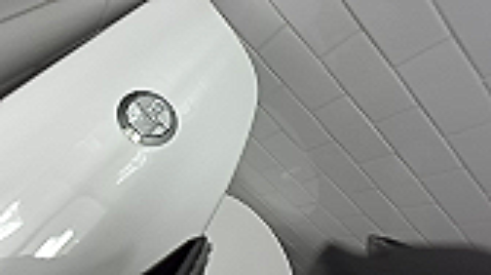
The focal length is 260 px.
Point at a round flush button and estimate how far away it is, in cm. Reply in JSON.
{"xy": [147, 118], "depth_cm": 25.7}
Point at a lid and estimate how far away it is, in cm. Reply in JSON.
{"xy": [244, 244], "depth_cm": 70.8}
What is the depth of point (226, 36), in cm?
39.2
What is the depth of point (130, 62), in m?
0.273
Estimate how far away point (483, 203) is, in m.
0.479
